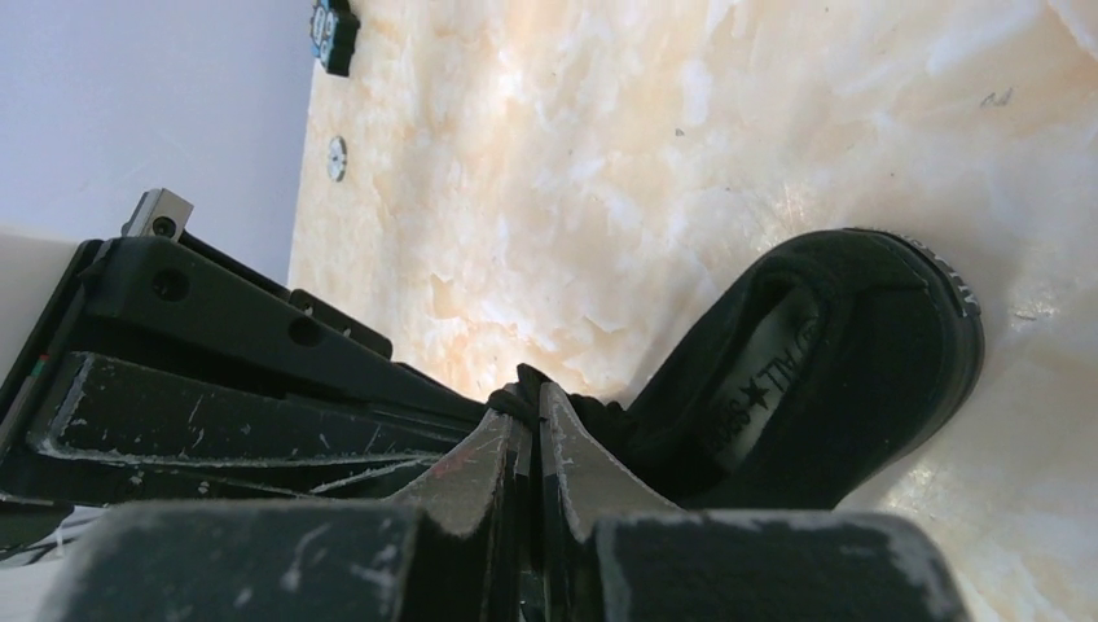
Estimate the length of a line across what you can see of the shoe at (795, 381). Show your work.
Real size ≈ 5.9 cm
Endpoints: (729, 290), (866, 479)
Size in the image = √((866 - 729)² + (479 - 290)²) = 233 px
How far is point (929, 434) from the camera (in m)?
0.145
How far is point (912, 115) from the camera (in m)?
0.158
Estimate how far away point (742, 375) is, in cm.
15.2
